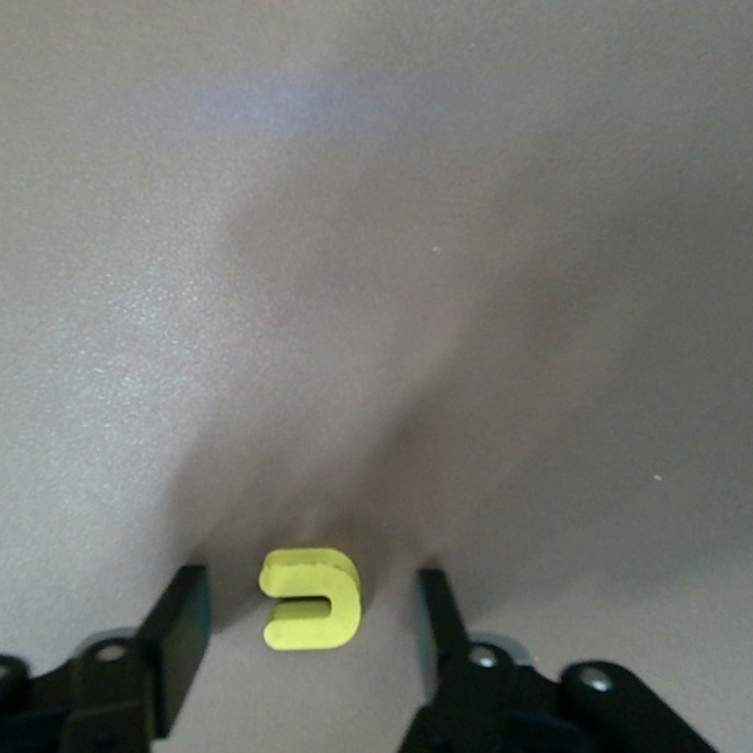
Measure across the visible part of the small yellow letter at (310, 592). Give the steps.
Actual span ≈ 2.5 cm
Endpoints: (308, 549), (313, 648)
Span in the image = √((313 − 308)² + (648 − 549)²) = 99 px
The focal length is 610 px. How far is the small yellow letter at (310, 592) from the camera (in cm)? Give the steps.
Distance from the camera = focal length × actual span / span in the image = 610 × 2.5 / 99 = 15.4 cm
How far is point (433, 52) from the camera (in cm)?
13.1
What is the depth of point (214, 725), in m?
0.164
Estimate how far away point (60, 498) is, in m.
0.153
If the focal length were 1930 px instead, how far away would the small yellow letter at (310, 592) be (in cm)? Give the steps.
Distance from the camera = focal length × actual span / span in the image = 1930 × 2.5 / 99 = 48.7 cm
